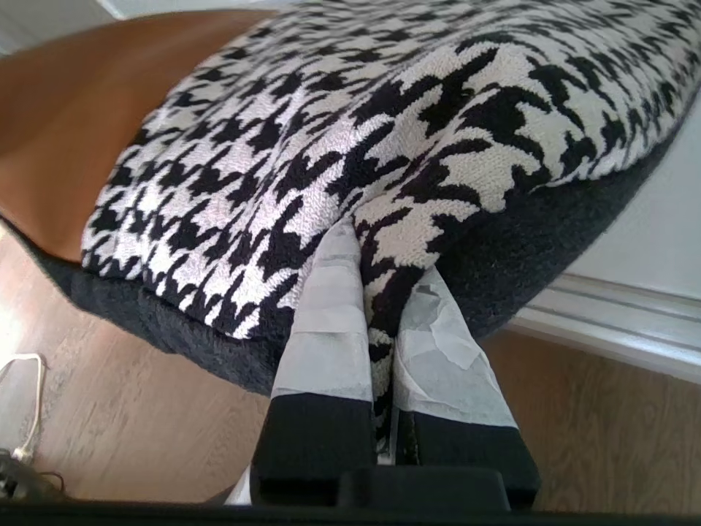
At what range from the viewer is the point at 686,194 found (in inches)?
28.60

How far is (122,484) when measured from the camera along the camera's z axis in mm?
1192

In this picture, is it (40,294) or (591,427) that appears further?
(40,294)

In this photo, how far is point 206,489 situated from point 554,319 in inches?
33.36

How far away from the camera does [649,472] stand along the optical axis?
0.68 metres

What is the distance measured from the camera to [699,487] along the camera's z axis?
0.65 m

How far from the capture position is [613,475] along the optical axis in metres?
0.70

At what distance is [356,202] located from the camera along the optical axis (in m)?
0.15

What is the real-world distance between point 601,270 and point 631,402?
0.662ft

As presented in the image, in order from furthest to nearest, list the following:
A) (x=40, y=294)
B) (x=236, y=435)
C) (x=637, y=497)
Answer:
(x=40, y=294) > (x=236, y=435) > (x=637, y=497)

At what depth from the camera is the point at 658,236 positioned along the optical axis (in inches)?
28.39

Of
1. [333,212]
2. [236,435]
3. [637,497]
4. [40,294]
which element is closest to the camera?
[333,212]

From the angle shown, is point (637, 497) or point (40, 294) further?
point (40, 294)

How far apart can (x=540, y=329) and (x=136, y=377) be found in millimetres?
1127

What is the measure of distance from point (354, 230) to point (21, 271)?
93.81 inches

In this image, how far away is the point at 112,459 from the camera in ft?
4.10

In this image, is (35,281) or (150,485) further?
(35,281)

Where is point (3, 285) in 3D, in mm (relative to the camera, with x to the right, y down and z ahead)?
(-1606, 102, 2043)

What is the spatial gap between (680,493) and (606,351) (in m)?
0.20

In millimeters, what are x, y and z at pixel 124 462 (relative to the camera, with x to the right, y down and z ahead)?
(-616, 540, 1223)

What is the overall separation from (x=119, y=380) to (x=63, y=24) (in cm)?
113.0

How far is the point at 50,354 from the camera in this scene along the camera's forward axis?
1608mm

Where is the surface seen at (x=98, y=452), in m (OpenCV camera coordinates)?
(-0.723, 0.542, 1.285)
